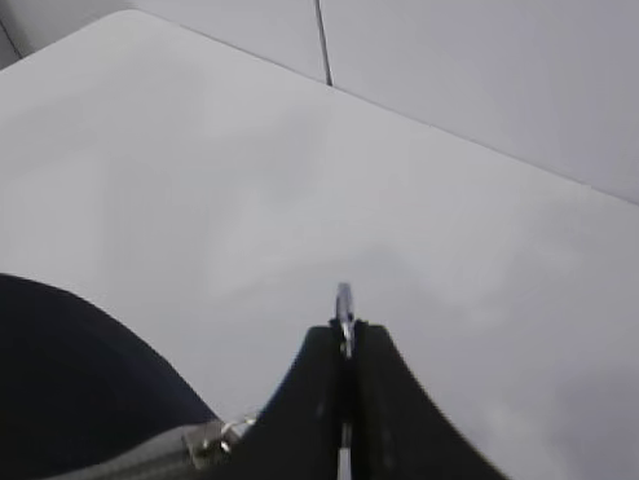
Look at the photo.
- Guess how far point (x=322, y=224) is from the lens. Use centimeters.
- around 44.7 cm
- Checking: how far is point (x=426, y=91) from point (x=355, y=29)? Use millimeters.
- around 73 mm
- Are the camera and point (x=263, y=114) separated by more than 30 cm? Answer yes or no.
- yes
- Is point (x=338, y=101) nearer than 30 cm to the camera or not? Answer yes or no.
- no
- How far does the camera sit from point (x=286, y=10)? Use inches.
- around 20.7 in
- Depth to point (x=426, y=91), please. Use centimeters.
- around 47.7 cm
